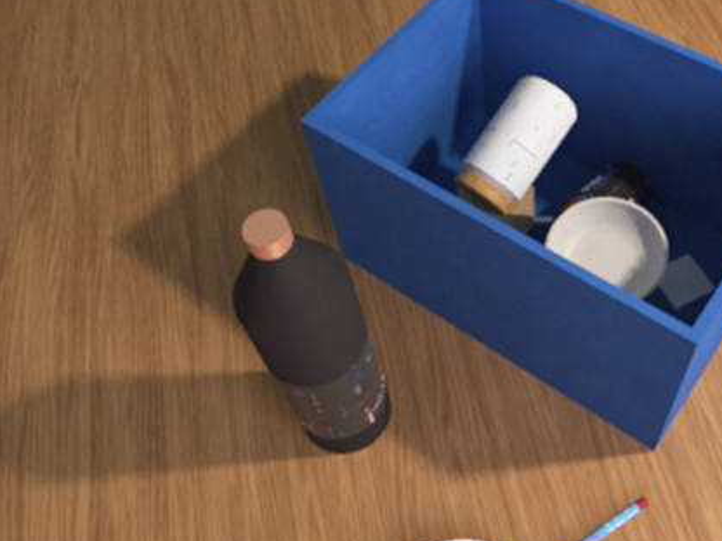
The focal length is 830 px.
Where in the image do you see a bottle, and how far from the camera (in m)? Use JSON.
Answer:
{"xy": [311, 333], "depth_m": 0.596}

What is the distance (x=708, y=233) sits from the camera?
849mm

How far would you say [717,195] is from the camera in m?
0.803

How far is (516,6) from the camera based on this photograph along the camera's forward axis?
80.6 centimetres

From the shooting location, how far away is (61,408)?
0.867 metres

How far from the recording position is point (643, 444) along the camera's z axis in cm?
74.6

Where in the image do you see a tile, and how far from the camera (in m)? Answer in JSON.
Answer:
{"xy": [684, 283], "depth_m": 0.816}

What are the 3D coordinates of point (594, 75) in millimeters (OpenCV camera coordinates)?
(233, -196, 801)

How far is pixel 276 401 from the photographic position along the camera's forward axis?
83.2 cm

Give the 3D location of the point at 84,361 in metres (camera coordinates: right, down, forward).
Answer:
(-0.279, 0.092, 0.892)

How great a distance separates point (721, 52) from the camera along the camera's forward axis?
985mm

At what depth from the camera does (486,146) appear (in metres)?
0.764

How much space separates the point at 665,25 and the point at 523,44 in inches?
11.89

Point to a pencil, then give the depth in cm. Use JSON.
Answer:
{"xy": [601, 531], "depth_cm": 70.5}
